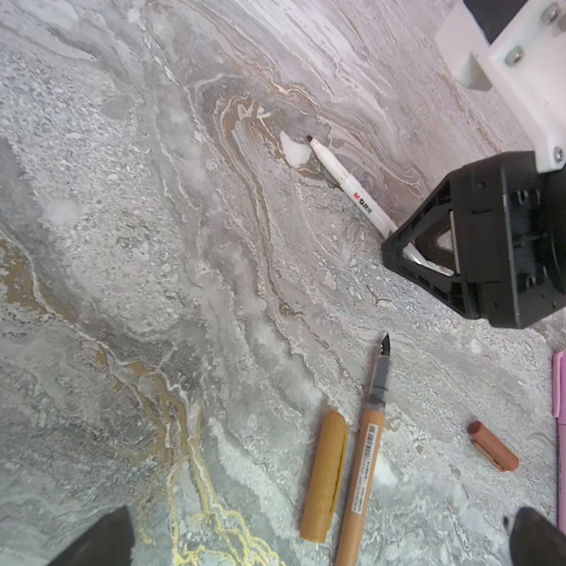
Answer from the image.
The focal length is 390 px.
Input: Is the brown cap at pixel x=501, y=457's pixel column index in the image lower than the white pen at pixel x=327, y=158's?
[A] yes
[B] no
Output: [B] no
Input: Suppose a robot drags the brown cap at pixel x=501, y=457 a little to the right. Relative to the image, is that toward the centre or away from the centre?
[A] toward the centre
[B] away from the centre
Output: [B] away from the centre
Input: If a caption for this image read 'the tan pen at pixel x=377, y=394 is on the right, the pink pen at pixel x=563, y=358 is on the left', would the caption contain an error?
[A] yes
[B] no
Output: [A] yes
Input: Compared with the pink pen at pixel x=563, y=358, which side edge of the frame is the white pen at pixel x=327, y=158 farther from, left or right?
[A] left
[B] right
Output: [B] right
